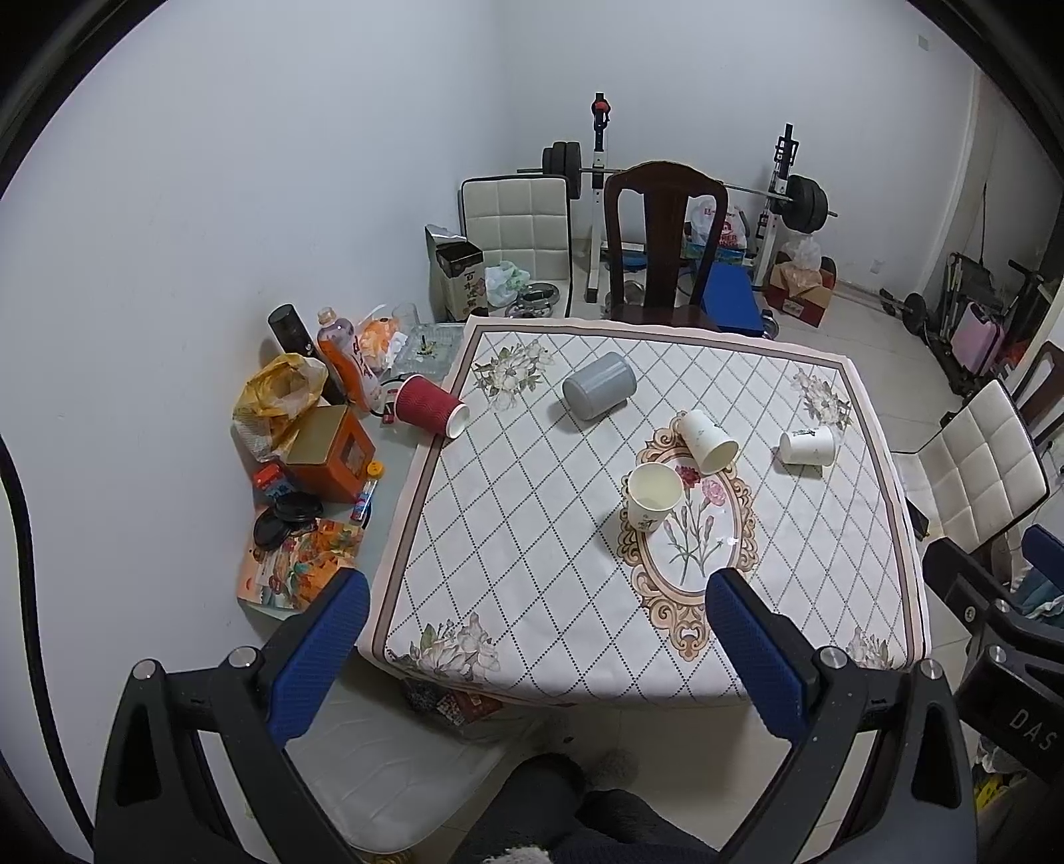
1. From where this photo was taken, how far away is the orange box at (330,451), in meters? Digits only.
0.552
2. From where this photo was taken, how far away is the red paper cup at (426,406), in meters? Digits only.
0.648
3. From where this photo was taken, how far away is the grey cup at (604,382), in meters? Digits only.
0.640
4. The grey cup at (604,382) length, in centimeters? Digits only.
11.9
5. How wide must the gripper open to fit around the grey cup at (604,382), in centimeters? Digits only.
8.0
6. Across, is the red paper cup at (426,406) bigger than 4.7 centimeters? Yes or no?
yes
